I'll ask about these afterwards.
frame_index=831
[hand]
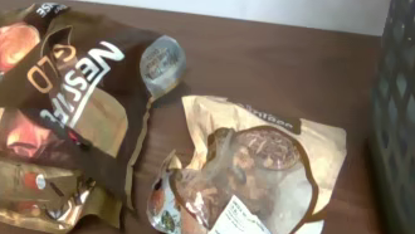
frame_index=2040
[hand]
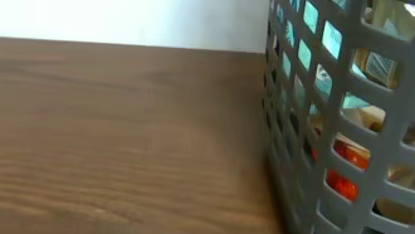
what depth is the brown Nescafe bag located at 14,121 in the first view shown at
Maybe 25.9 centimetres.

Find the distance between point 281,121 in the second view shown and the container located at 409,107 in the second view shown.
I get 15.4 centimetres.

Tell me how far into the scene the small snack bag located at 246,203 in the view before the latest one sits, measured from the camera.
29.2 centimetres, roughly.

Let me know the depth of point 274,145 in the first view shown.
33.9 centimetres or so.

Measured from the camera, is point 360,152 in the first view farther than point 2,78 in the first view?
yes

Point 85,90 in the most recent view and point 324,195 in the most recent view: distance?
Around 32.8 centimetres.

